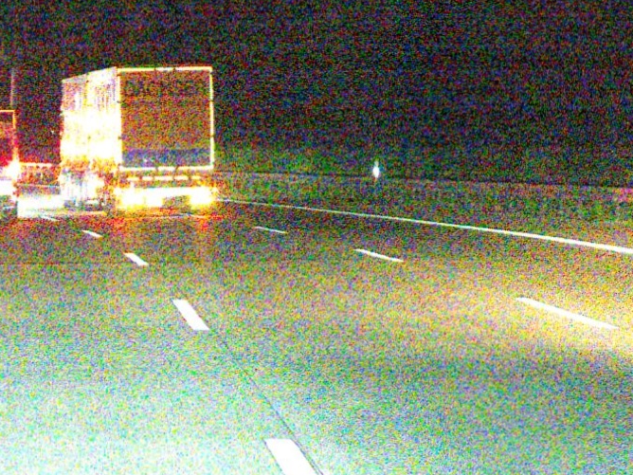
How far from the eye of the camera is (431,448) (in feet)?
58.3

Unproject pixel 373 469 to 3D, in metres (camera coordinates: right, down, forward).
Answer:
(0.29, 1.16, 16.48)

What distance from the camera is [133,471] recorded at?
53.4 ft

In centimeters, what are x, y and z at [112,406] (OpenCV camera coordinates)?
(-130, 107, 2056)

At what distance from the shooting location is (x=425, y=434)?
60.8 feet

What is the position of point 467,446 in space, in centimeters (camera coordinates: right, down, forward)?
(82, 113, 1787)

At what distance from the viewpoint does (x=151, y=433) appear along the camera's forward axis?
723 inches

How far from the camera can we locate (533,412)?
799 inches

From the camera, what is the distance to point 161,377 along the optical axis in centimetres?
2324

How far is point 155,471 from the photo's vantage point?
1631 cm

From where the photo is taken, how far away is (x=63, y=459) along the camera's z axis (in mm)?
16796

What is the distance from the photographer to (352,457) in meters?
17.3
